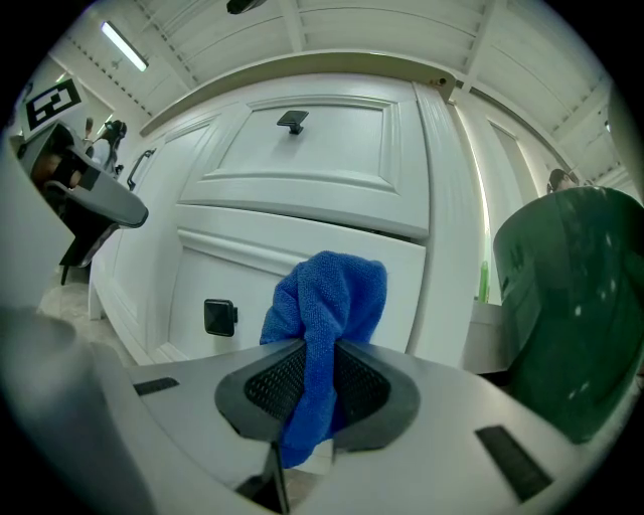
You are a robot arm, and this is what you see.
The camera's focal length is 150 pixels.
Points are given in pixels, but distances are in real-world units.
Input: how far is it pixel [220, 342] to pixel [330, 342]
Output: about 10.9 centimeters
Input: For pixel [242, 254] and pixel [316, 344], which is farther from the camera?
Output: pixel [242, 254]
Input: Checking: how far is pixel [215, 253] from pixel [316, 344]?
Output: about 12.5 centimeters
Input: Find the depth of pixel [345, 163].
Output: about 13.4 centimeters
